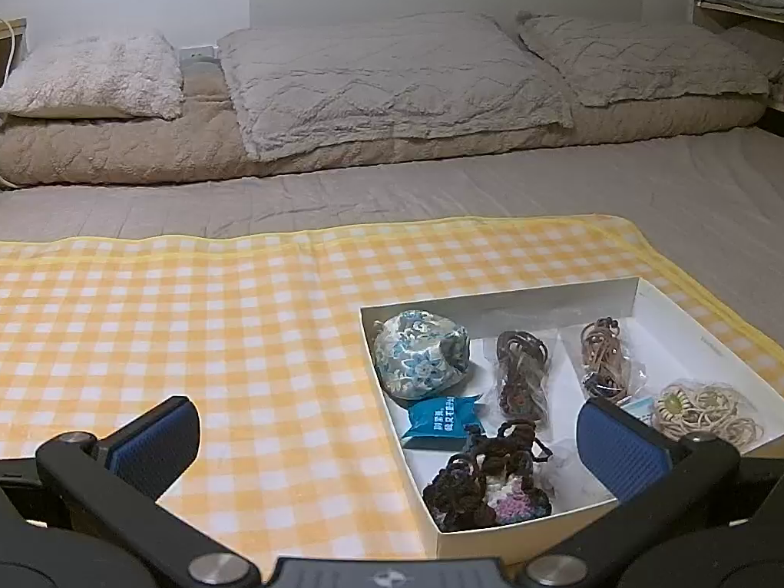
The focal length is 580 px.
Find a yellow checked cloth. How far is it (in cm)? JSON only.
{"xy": [120, 322], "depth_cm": 57.6}
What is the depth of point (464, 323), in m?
0.562
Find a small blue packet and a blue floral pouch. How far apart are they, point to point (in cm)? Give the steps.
Small blue packet: pixel (436, 418), depth ~ 43.9 cm
Blue floral pouch: pixel (420, 354), depth ~ 47.6 cm
Difference in the image plane ~ 4.8 cm
Depth difference = 47.6 - 43.9 = 3.7 cm
Distance = sqrt(difference in the image plane**2 + depth difference**2) = sqrt(4.8**2 + 3.7**2) = 6.1 cm
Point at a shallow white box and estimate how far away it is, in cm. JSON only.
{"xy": [681, 341], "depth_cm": 53.0}
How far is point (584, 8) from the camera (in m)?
1.503
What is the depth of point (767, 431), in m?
0.404
